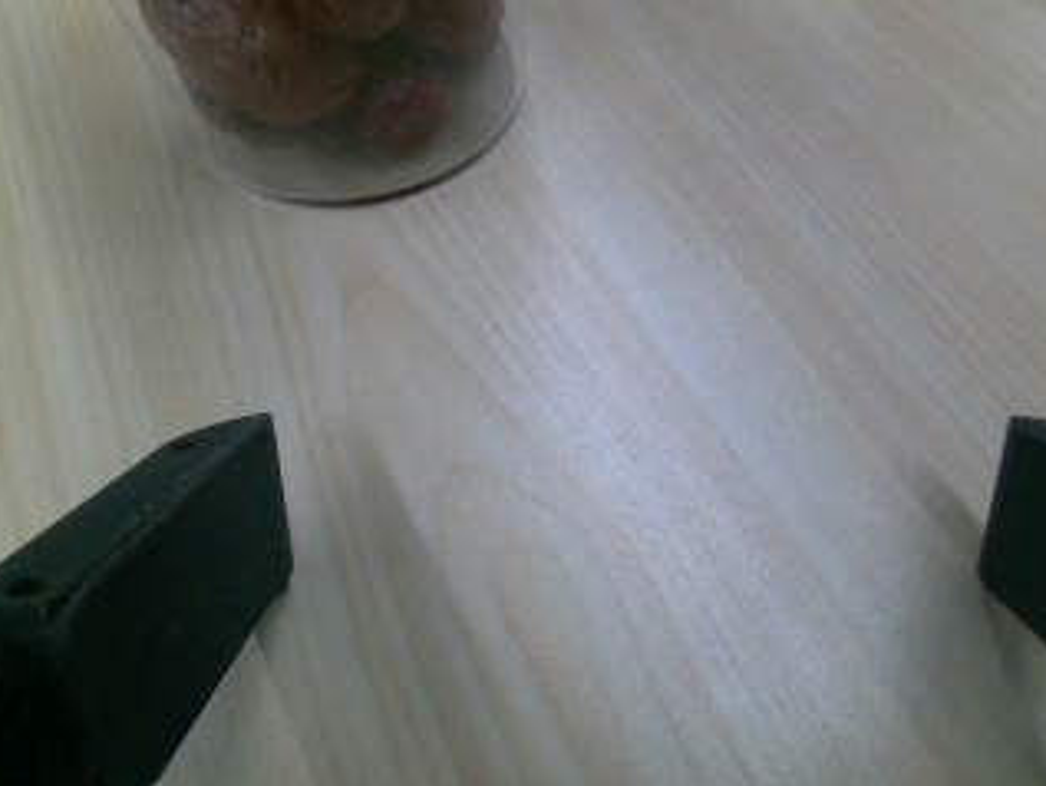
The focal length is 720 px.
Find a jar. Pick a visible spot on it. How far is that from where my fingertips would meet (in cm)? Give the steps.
Where the fingertips would meet: at (626, 437), depth ≈ 11.2 cm
Jar: at (354, 94), depth ≈ 11.0 cm
Ahead = object depth − fingertip depth = 11.0 − 11.2 = -0.2 cm
Right of the fingertips ≈ -4.2 cm
Down from the fingertips ≈ -5.3 cm
Distance = √(ahead² + right² + down²) = √((-0.2)² + (-4.2)² + (-5.3)²) = 6.8 cm
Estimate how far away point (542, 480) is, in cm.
10.2
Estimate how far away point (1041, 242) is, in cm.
12.1
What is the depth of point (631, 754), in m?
0.086
